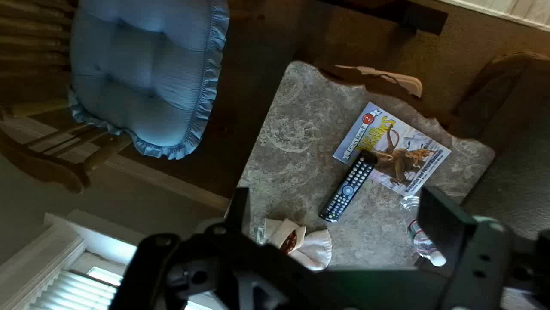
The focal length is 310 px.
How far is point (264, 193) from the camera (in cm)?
82.0
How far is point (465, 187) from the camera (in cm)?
75.7
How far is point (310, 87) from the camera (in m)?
0.707
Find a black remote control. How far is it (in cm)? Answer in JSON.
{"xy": [347, 189], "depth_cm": 76.0}
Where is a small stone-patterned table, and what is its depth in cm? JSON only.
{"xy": [279, 150], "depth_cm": 77.0}
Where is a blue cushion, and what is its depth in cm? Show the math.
Position in the image: (146, 72)
Edge pixels: (71, 77), (217, 80)
Size in the image = sqrt((217 - 71)^2 + (80 - 77)^2) = 146 px
Actual size: about 43.1 cm
Depth = focal length * actual size / size in the image = 310 * 43.1 / 146 = 91.5 cm
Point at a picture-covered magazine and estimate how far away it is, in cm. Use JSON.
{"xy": [399, 150], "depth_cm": 73.7}
